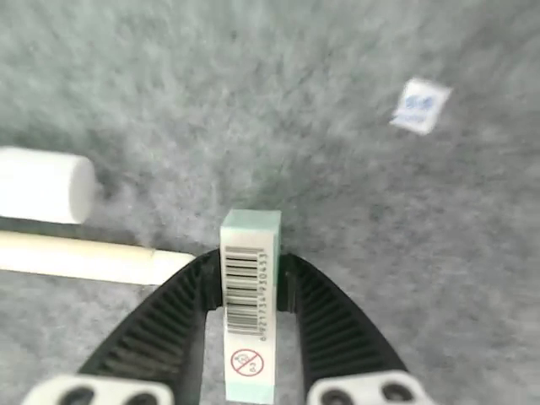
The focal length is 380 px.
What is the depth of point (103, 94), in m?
0.124
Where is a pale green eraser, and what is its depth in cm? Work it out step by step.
Pixel: (250, 245)
Endpoints: (223, 305), (276, 307)
Span in pixels = sqrt((276 - 223)**2 + (307 - 305)**2) = 53 px
Actual span ~ 1.7 cm
Distance = focal length * actual span / span in pixels = 380 * 1.7 / 53 = 12.2 cm
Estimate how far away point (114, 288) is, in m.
0.149
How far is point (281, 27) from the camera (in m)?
0.117
